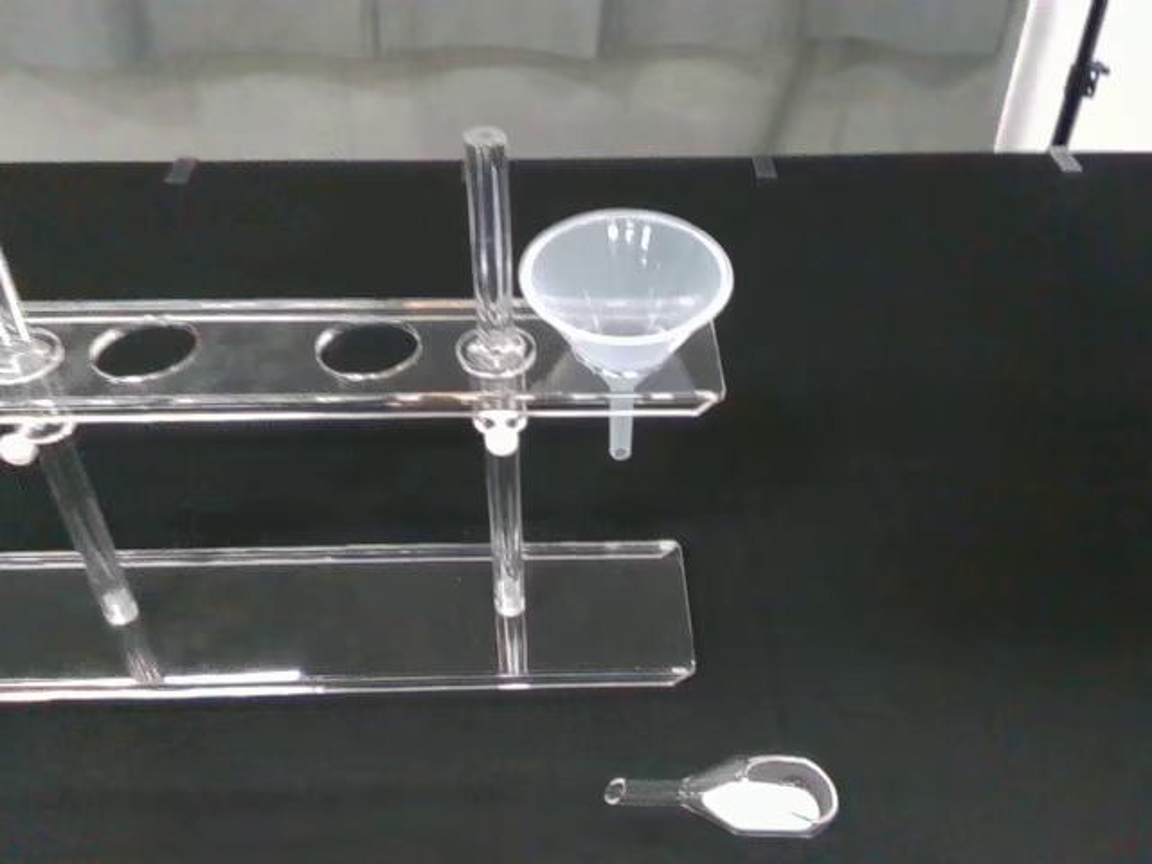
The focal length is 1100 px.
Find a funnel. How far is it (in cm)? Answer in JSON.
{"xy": [625, 290], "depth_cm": 49.5}
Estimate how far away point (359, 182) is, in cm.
98.3
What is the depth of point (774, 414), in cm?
74.7
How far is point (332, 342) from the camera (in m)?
0.505
